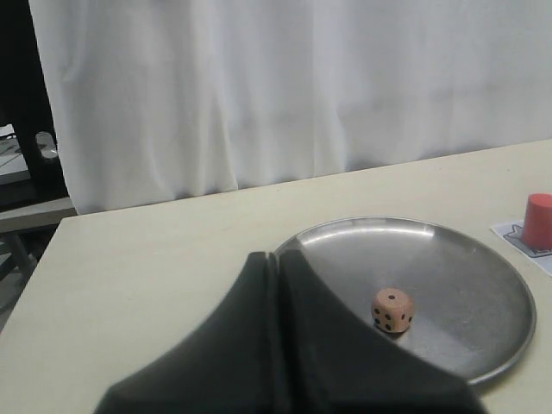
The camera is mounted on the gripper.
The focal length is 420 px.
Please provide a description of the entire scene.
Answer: A pale tabletop holds a round grey metal tray with a small brownish-orange object marked with dark dots on it. A red object rests on a light patterned piece at the right edge, and a white curtain hangs behind the table. Dark gripper fingers extend into view from the bottom of the picture.
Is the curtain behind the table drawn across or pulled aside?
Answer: Drawn across most of the background
What's the grasp width for the die at (392, 311) (mm)? Tell me briefly.
Answer: Approximately 34 mm.
Please identify which of the die at (392, 311) and the plate at (466, 285) is nearest the camera. Tell me briefly.
Answer: Pretty sure it's the die.
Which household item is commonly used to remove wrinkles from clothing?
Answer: An iron
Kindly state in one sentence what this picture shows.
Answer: The picture shows a robotic gripper above a light-coloured table, near a round metal tray containing a small dotted object.
